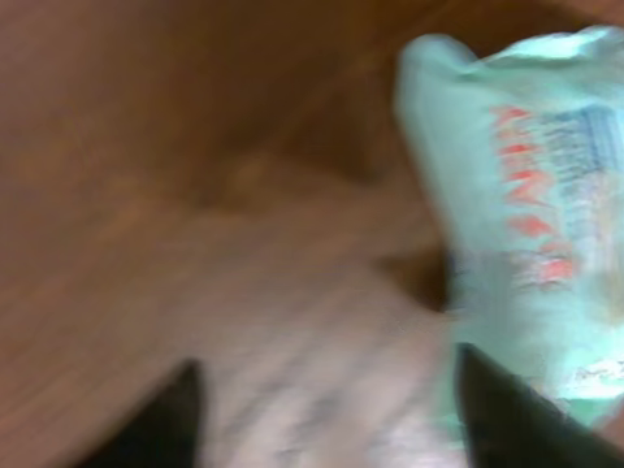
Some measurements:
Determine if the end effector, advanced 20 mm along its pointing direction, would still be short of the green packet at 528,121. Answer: Yes
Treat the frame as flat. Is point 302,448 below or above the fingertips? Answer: Below
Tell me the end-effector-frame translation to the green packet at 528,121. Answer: Right: 52 mm, up: 53 mm and forward: 35 mm
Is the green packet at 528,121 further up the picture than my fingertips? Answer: Yes
